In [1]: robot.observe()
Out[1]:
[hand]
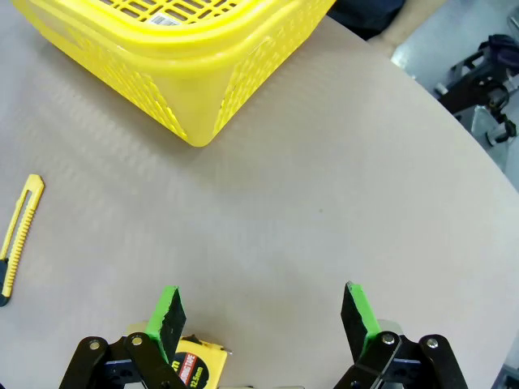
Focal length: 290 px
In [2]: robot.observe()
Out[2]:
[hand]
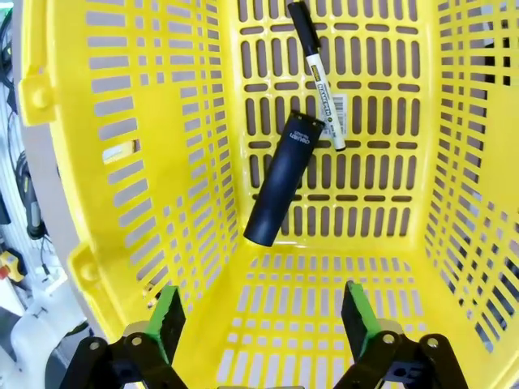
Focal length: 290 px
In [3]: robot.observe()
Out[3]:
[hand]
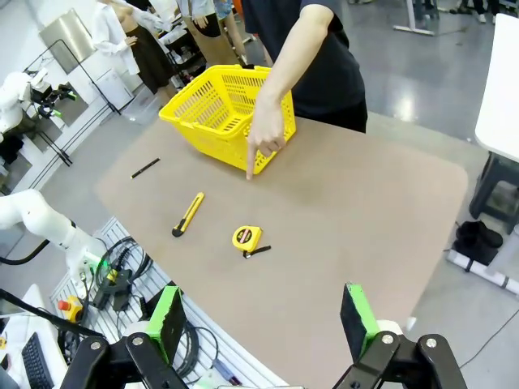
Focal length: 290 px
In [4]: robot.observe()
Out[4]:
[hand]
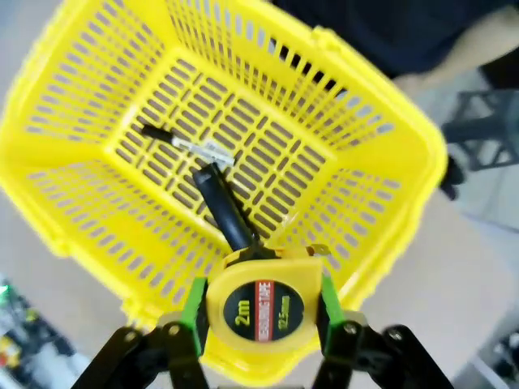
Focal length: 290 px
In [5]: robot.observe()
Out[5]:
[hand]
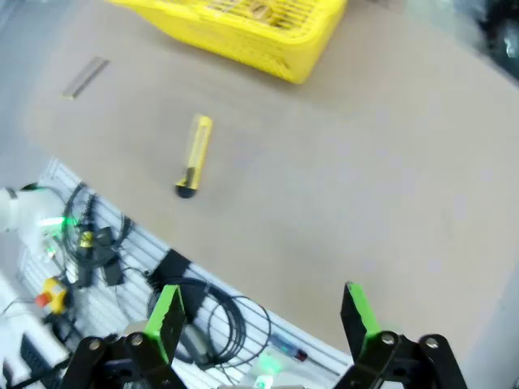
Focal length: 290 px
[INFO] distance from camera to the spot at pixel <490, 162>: 39.8 cm
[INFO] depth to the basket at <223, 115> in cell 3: 97.4 cm
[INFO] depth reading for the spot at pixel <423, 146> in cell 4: 20.0 cm
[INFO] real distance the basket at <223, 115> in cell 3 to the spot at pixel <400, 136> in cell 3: 142.9 cm
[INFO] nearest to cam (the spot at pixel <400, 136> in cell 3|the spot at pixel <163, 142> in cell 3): the spot at pixel <163, 142> in cell 3
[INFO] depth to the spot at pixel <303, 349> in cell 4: 21.3 cm
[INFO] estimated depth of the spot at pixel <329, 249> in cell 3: 59.2 cm
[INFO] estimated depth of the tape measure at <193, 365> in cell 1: 20.9 cm
